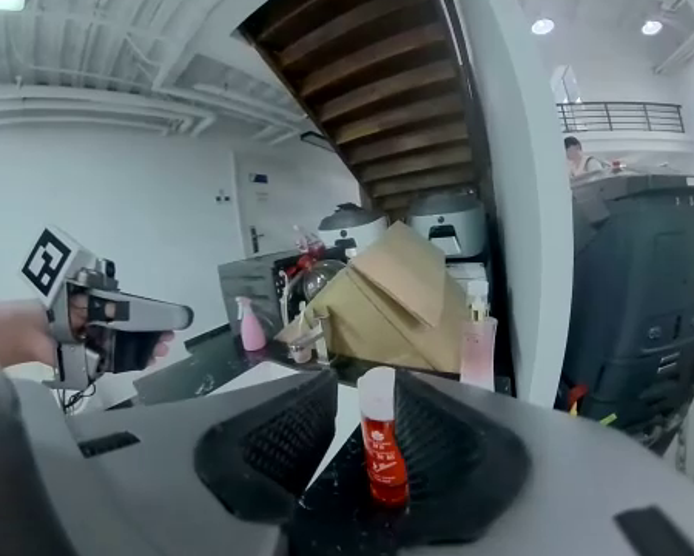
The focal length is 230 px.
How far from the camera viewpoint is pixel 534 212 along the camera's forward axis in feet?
1.858

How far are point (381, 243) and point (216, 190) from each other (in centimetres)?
249.2

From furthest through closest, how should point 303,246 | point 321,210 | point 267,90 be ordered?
point 321,210 > point 267,90 > point 303,246

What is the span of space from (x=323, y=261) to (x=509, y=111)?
1025mm

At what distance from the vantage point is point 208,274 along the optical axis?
7.802ft

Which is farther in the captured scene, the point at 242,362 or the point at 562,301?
the point at 242,362

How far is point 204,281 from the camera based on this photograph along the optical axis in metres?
2.331

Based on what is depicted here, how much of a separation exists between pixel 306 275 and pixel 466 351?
2.535 ft

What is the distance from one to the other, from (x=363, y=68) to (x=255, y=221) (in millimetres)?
2166

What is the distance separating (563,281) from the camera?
50.9 cm

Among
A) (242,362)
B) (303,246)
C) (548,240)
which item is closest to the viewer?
(548,240)

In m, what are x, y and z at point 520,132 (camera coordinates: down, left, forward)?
(-0.477, -0.573, 0.554)

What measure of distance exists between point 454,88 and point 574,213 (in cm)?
147.4

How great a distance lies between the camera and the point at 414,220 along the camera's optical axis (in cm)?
150.7

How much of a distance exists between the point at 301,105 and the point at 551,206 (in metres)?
1.947

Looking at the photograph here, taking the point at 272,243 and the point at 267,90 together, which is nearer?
the point at 267,90

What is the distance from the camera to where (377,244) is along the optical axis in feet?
2.192

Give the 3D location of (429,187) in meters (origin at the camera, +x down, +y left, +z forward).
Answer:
(-0.982, -0.898, 2.305)

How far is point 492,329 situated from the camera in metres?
0.389

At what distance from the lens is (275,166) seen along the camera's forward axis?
3015 millimetres

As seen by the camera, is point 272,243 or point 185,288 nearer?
point 185,288

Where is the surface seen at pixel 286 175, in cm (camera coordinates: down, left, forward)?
(-149.7, 92.6, 319.3)

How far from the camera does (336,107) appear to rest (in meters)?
1.661
